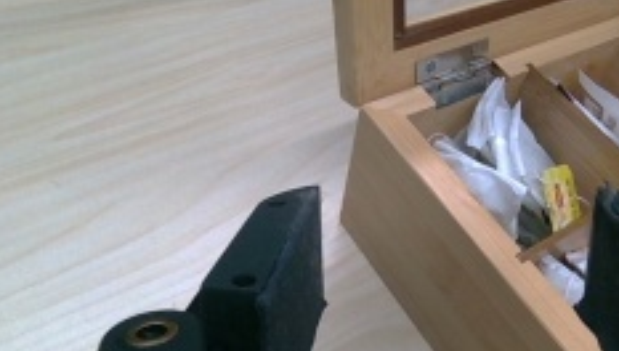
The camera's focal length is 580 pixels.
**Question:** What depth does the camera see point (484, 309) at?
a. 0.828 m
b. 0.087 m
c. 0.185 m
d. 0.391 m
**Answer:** c. 0.185 m

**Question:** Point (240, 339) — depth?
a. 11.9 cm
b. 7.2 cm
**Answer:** b. 7.2 cm

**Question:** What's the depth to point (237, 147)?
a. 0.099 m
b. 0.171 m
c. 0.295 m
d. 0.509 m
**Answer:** c. 0.295 m

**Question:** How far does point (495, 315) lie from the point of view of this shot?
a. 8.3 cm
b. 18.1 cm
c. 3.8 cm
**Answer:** b. 18.1 cm

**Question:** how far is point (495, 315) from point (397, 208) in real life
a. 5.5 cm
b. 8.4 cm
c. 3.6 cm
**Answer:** a. 5.5 cm

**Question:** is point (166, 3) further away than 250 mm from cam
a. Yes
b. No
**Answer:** a. Yes

